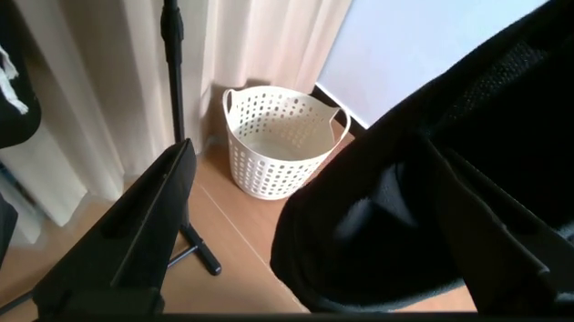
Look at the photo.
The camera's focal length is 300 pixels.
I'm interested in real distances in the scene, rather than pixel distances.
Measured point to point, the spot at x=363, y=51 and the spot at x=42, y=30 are 1162 mm apart.
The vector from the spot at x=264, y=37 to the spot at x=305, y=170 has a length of 507 mm.
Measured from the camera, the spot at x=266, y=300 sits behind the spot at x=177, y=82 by 463 mm.
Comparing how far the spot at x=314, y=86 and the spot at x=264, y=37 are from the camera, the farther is the spot at x=314, y=86.
